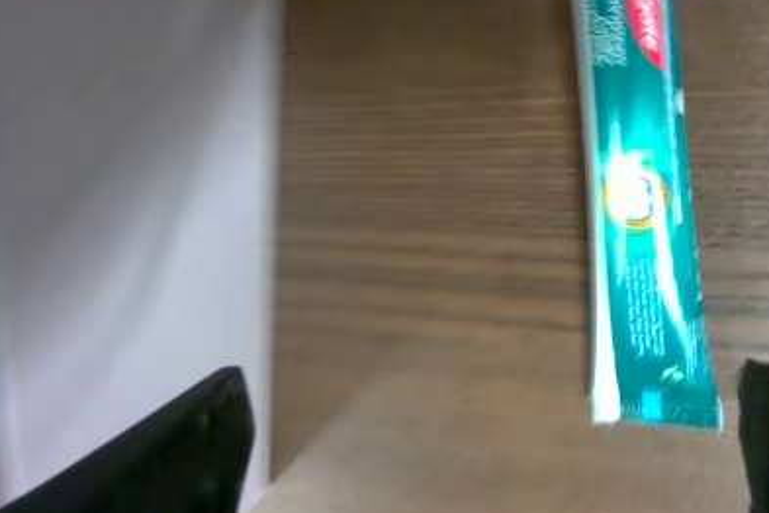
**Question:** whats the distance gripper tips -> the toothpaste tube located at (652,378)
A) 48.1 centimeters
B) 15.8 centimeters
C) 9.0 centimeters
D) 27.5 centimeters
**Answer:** C

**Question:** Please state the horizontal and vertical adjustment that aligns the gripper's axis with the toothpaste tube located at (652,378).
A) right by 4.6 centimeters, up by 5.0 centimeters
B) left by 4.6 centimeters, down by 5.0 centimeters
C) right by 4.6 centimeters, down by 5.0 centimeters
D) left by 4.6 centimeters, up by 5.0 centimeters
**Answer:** C

